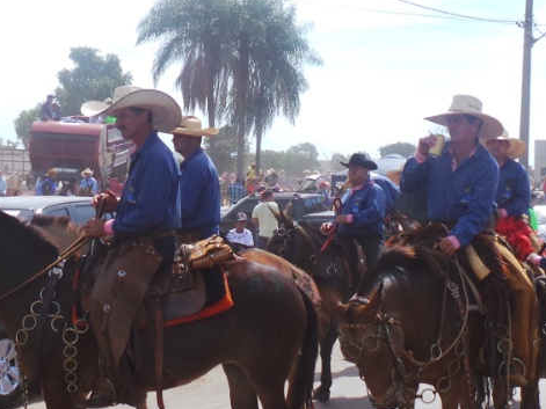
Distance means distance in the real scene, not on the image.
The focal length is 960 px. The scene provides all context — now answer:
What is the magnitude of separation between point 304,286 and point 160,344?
3.93 feet

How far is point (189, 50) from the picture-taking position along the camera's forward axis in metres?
39.7

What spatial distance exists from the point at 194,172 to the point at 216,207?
310 millimetres

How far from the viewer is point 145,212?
6.14m

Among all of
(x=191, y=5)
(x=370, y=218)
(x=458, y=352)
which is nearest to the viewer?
(x=458, y=352)

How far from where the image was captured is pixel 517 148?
908 centimetres

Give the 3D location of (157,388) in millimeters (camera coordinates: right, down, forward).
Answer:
(-738, 1179, 6149)

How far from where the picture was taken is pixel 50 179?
96.4 ft

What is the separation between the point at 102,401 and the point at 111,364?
0.28 m

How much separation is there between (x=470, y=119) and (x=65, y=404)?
334 centimetres

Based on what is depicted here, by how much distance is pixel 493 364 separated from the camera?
640 centimetres

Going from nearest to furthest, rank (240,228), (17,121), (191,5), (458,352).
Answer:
(458,352) → (240,228) → (191,5) → (17,121)

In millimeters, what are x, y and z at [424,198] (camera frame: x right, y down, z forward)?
(1157, -46, 7223)

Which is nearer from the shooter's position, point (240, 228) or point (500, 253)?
point (500, 253)

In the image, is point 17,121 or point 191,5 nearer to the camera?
point 191,5

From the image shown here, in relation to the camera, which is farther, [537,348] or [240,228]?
[240,228]

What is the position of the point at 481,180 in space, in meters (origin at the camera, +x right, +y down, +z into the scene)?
(1.43, -0.17, 6.48)

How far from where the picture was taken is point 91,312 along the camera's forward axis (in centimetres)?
610

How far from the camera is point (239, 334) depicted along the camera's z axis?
6.38m

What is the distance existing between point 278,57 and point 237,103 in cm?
260

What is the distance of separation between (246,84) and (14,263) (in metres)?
33.9

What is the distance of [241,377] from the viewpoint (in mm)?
6577

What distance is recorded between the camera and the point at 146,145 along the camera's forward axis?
638 cm
